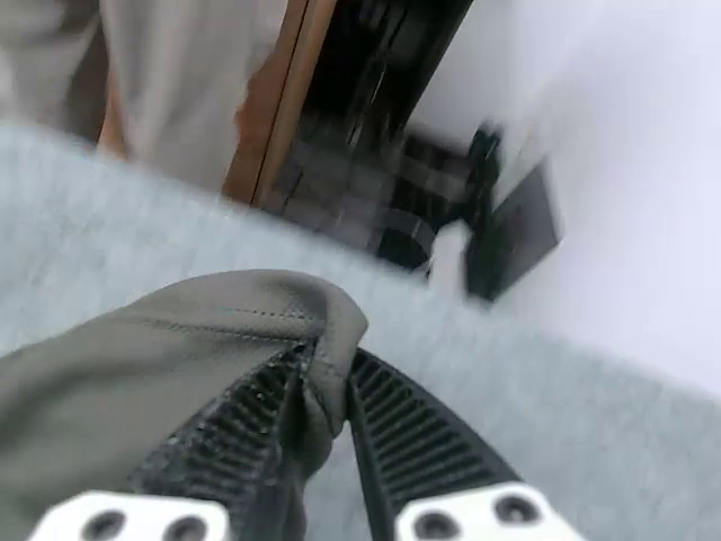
Who's closer to the camera, the surface at 408,473 or the surface at 528,207? -> The surface at 408,473.
What is the direct line distance between the surface at 249,515 and the surface at 528,207? I need it in inches. Roughly is fine. -> 34 inches.
How do the surface at 544,160 and the surface at 670,183 compare, which is closer to the camera? -> The surface at 670,183.
How far off is the surface at 180,265 from whoever took this picture? I need it in inches. Roughly is fine. -> 11 inches.
Tell me the depth offset from the surface at 249,515 to the surface at 442,107. I need it in inches. Roughly is fine. -> 45 inches.
Straight-line distance, the surface at 544,160 to the surface at 442,107? I need it in inches. Roughly is fine. -> 16 inches.
